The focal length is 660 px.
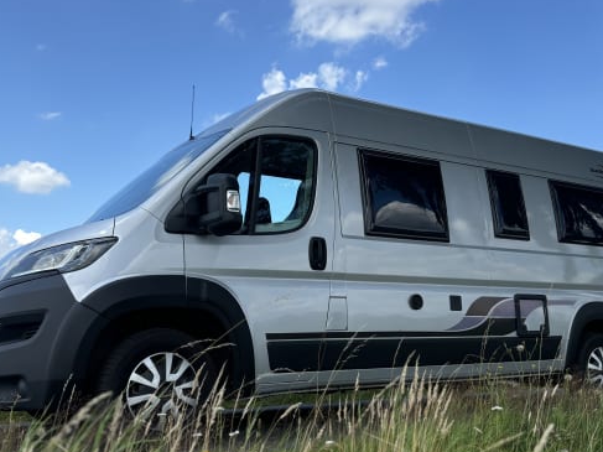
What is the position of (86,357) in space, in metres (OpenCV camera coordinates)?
(-1.23, 0.75, 3.82)

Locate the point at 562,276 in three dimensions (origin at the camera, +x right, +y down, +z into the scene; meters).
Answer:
(2.42, 0.47, 6.10)

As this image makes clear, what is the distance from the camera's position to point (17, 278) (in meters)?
4.05

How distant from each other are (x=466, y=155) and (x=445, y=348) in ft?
5.51

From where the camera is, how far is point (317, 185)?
473 cm

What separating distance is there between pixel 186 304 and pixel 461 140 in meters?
2.93

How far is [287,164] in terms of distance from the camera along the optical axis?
4.74 meters

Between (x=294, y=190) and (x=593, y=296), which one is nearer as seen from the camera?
(x=294, y=190)

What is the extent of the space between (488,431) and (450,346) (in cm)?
177

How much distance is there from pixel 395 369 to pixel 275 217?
1.47 m

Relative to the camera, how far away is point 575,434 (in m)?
3.59

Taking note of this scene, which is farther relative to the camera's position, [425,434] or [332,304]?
[332,304]

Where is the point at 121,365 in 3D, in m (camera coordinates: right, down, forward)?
(-1.03, 0.81, 3.86)

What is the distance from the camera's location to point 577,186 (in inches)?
258

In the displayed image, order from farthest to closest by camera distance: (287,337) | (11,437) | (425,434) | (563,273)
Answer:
(563,273) > (287,337) > (11,437) > (425,434)

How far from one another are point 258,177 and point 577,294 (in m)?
3.48

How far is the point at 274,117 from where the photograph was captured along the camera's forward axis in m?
4.69

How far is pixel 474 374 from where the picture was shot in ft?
17.8

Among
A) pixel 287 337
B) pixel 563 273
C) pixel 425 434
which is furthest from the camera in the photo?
pixel 563 273

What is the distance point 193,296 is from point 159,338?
32cm

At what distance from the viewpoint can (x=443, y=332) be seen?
17.0 feet

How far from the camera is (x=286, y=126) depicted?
473 centimetres

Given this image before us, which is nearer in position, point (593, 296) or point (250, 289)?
point (250, 289)
